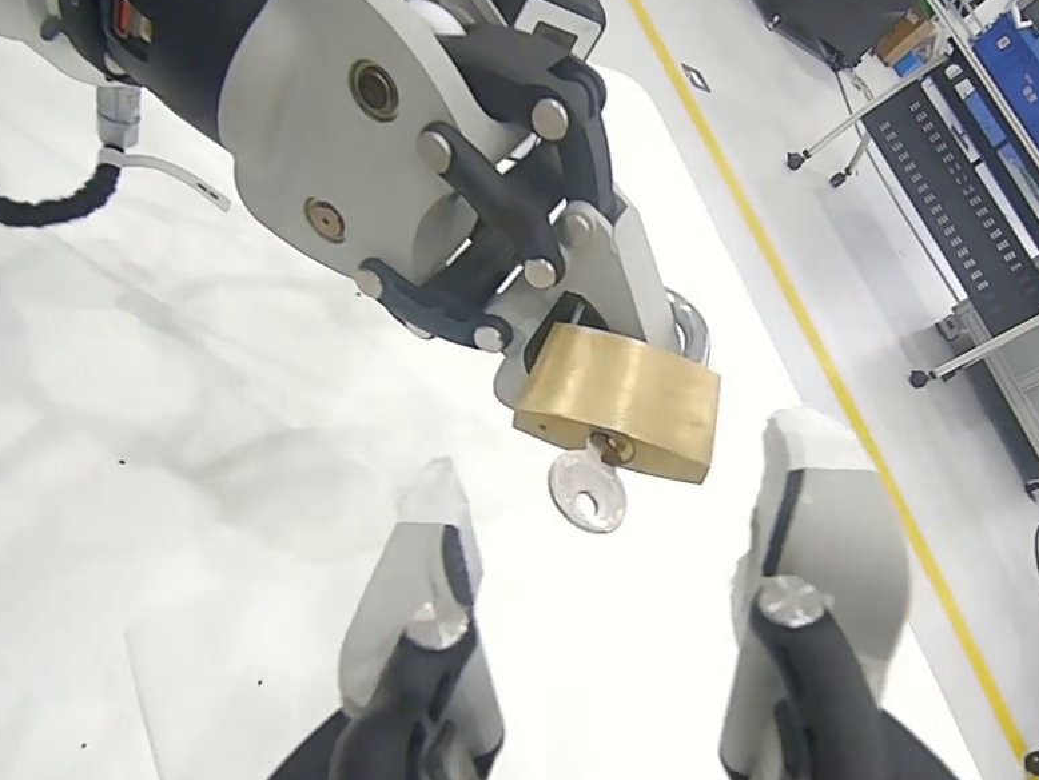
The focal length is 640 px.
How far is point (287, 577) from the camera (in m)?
0.239
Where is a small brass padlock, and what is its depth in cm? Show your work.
Pixel: (645, 404)
Endpoints: (530, 371), (715, 433)
Size in the image = √((715 − 530)² + (433 − 371)²) = 195 px
True size ≈ 4.7 cm
Depth = focal length × true size ÷ size in the image = 640 × 4.7 ÷ 195 = 15.4 cm
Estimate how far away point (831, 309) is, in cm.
231.5
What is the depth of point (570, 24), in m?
0.209
